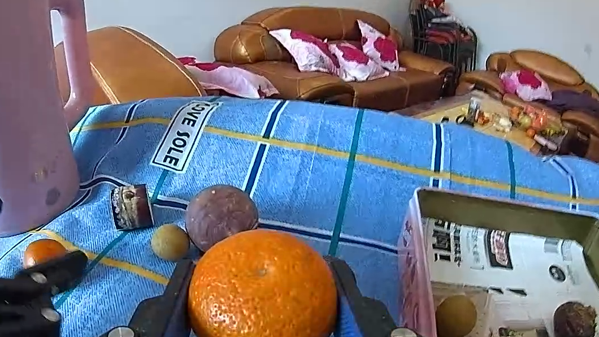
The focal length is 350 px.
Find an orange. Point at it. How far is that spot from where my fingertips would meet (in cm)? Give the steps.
Where the fingertips would meet: at (261, 275), depth ≈ 12.9 cm
Orange: at (262, 302), depth ≈ 8.7 cm
Ahead = object depth − fingertip depth = 8.7 − 12.9 = -4.2 cm
Right of the fingertips ≈ 0.0 cm
Down from the fingertips ≈ -0.4 cm
Total distance = √(ahead² + right² + down²) = √((-4.2)² + 0.0² + (-0.4)²) = 4.2 cm
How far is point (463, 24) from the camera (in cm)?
329.5
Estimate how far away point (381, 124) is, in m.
0.301
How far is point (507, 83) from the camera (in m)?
2.484
